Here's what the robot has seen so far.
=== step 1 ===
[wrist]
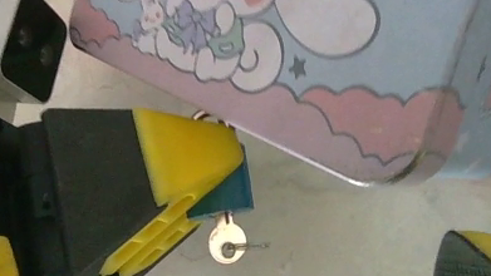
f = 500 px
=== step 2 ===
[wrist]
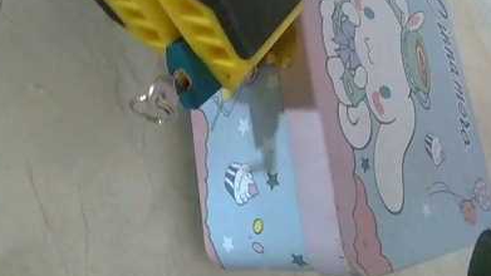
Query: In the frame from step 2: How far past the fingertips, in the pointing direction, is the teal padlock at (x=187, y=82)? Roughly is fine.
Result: about 0.08 metres
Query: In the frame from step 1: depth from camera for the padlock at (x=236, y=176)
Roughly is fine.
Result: about 0.18 metres
